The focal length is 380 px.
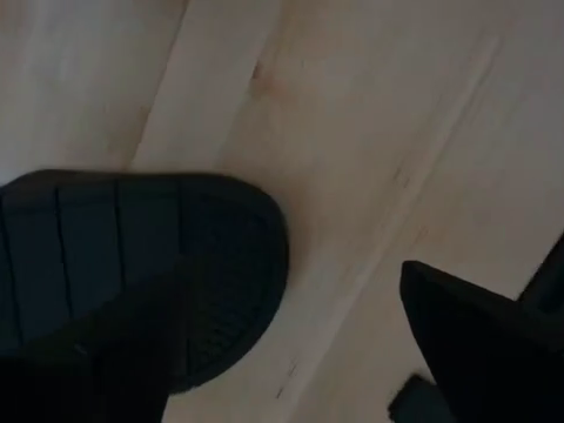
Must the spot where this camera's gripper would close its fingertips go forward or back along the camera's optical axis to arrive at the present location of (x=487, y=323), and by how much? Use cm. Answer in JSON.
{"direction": "back", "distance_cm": 3.7}

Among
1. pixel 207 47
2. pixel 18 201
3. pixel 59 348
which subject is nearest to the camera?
pixel 59 348

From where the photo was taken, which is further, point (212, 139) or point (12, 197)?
point (212, 139)

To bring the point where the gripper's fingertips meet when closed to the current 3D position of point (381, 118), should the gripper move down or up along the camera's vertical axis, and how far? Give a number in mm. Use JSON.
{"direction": "up", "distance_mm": 62}

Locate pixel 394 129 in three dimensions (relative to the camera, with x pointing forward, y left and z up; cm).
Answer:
(17.2, -5.0, 3.6)

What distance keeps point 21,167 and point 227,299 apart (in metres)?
0.17

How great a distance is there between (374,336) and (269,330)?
2.10 inches

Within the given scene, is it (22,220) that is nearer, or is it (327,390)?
(22,220)

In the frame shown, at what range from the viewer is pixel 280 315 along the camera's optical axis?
0.649 feet

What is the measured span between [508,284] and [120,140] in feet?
0.68

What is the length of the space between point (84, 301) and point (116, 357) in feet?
0.39

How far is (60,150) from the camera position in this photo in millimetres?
220

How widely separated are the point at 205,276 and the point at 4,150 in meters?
0.17

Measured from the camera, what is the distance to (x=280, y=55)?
0.18 m

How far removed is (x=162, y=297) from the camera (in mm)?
80

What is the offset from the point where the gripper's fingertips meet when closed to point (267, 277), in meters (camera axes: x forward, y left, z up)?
(0.062, 0.011, -0.010)

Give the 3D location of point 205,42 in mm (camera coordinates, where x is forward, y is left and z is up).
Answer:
(188, 39, 84)

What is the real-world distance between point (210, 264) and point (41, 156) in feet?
0.47

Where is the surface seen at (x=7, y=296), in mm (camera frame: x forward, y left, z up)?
(161, 122, -38)

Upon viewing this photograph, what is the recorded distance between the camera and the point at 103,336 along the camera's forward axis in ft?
0.20

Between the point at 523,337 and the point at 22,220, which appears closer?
the point at 523,337

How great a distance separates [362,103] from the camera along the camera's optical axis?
17.4 centimetres

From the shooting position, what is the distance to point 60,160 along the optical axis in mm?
221

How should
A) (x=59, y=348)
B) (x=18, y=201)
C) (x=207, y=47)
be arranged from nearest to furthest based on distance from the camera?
(x=59, y=348) < (x=18, y=201) < (x=207, y=47)

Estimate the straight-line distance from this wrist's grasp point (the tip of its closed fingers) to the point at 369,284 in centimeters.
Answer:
8.4

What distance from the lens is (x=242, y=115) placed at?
18.9 cm

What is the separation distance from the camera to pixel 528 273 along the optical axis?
0.17 metres
